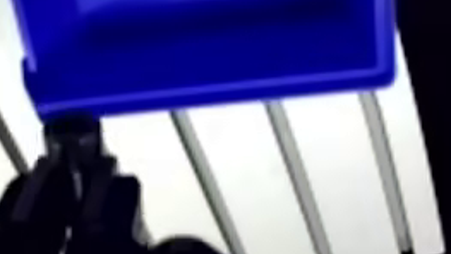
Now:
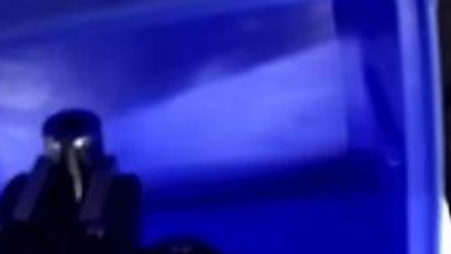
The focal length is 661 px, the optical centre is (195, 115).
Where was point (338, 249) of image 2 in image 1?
[325, 38]
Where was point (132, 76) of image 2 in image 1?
out of view
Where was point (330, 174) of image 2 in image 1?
[316, 0]
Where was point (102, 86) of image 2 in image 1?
out of view
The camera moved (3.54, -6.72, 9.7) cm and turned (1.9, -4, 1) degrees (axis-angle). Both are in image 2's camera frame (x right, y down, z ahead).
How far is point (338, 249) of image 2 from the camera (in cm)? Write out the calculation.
Match in image 1: (325, 38)
Lens distortion: too large to triangulate
Depth by eye ≈ 19.4 cm
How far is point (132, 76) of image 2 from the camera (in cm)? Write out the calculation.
Match in image 1: out of view, so can't triangulate
Depth by eye ≈ 21.4 cm
